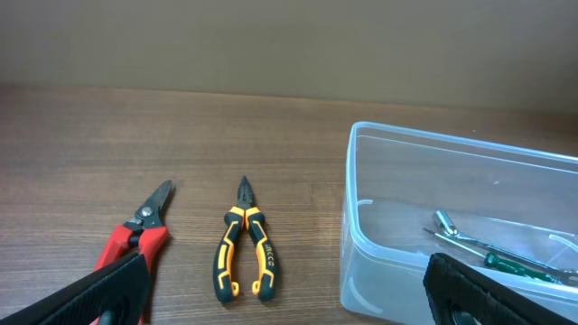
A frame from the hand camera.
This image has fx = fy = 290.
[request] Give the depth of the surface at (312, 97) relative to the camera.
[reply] 62.9 cm.
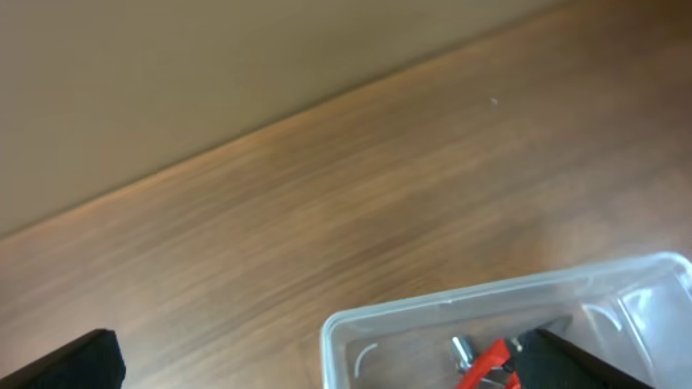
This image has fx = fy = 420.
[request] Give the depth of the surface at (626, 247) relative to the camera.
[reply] 46.9 cm.
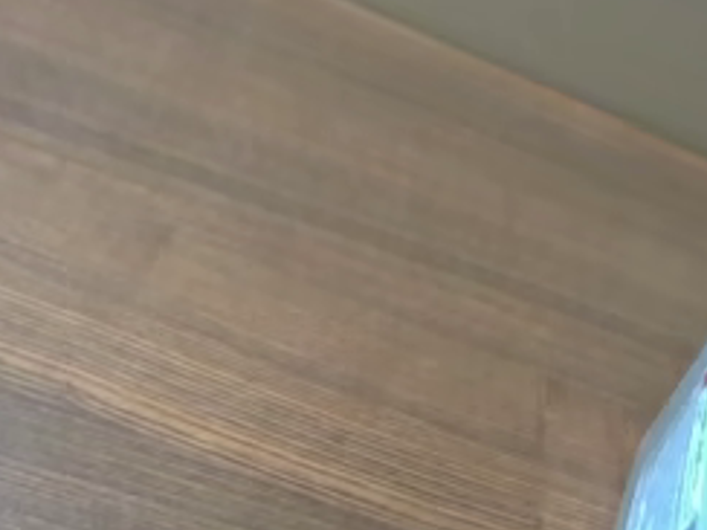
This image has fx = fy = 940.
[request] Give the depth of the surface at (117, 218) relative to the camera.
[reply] 37.2 cm.
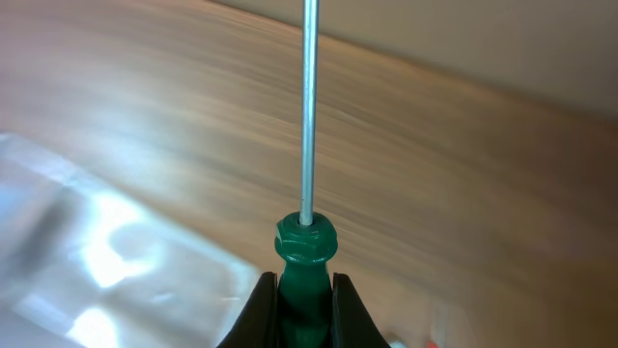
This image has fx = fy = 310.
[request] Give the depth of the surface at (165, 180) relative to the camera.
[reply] 40.0 cm.
